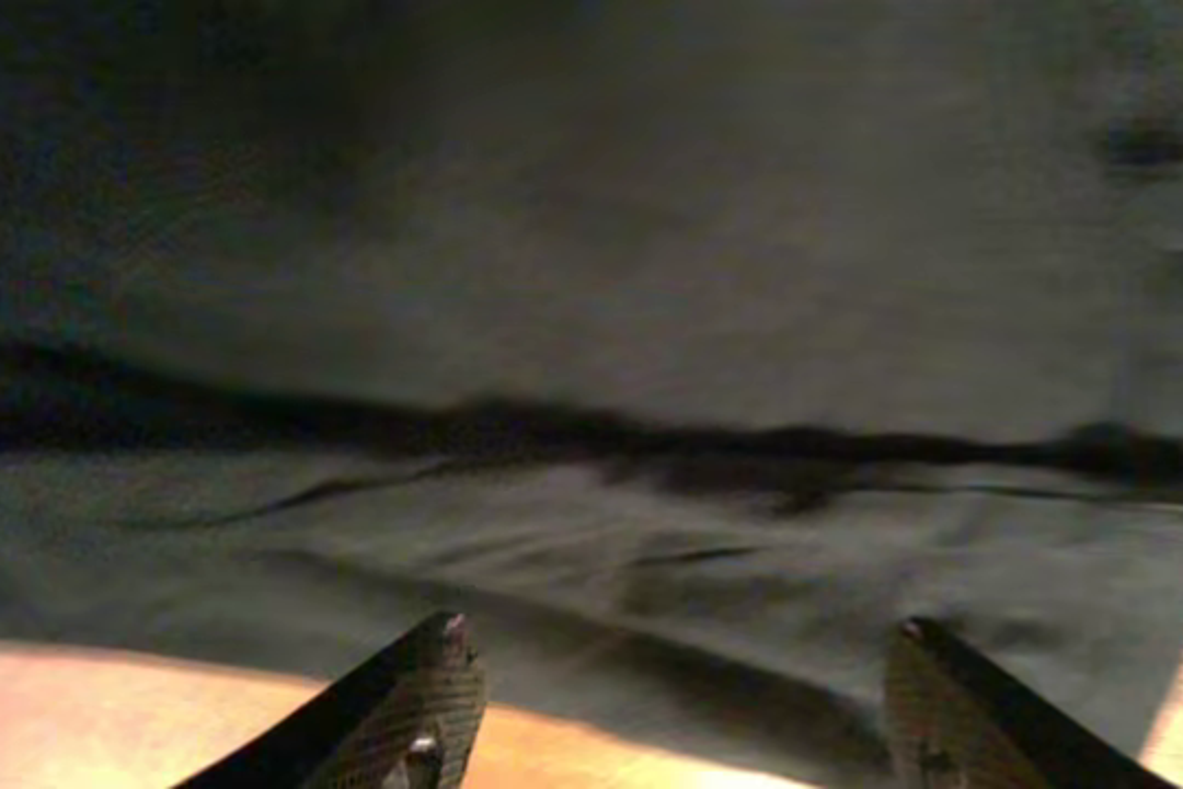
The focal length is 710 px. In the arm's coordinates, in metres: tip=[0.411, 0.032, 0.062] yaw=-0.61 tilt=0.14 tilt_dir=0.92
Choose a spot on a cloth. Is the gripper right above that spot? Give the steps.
Cloth: pixel (699, 332)
Where the gripper would land: (680, 454)
Gap right in the image ≈ 0.004 m
Gap up in the image ≈ 0.029 m
Image right, in the arm's axes = (cos(yaw), sin(yaw)) = (cos(-0.61), sin(-0.61)) = (0.820, -0.573)
Image up, in the arm's axes = (-sin(yaw), cos(yaw)) = (0.573, 0.820)
Move = gap right × image right + gap up × image up = 0.004 × (0.820, -0.573) + 0.029 × (0.573, 0.820) = (0.020, 0.021) m
Goal = tip + move = (0.411, 0.032) + (0.020, 0.021) = (0.431, 0.053) m
Length of the move = √(0.020² + 0.021²) = 0.029 m
Lined up (within 0.02 m)? 0.029 ≥ 0.02, so no
